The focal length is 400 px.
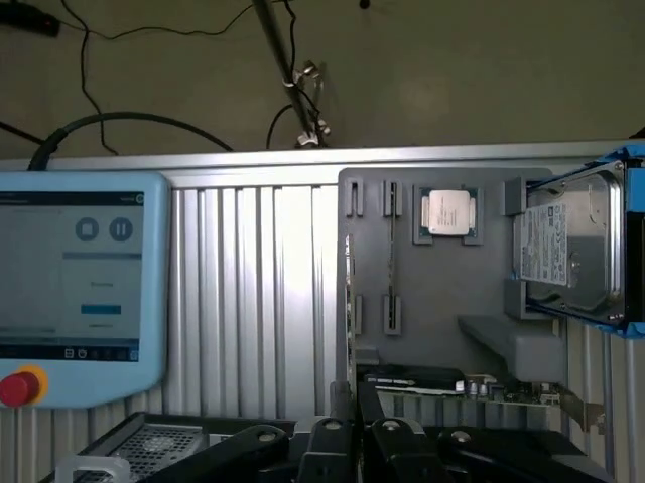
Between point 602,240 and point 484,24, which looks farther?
point 484,24

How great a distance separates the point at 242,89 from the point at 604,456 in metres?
1.25

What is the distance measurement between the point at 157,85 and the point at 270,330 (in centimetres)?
118.7

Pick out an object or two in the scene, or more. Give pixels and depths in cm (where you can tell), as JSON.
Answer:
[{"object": "grey tray", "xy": [484, 291], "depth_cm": 38.2}, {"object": "thin ram", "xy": [351, 302]}, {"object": "chip", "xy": [446, 213], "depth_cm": 37.2}]

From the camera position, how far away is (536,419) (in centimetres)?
38.1

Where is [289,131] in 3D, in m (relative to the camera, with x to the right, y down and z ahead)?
(-0.100, -0.362, 1.246)

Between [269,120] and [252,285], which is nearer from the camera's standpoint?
[252,285]

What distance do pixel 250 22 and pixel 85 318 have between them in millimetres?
1201

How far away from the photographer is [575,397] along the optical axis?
262mm

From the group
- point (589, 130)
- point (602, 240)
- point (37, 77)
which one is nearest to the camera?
point (602, 240)

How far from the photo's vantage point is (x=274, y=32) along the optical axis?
0.44 m

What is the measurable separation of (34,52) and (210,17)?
616 mm

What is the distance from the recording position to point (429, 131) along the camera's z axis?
1.23 metres

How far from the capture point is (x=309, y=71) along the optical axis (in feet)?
1.93

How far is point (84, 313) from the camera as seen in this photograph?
1.252 feet

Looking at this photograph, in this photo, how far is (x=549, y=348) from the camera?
244 millimetres

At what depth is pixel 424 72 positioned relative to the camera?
1.24m

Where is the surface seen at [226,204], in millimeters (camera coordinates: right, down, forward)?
(-98, -43, 407)
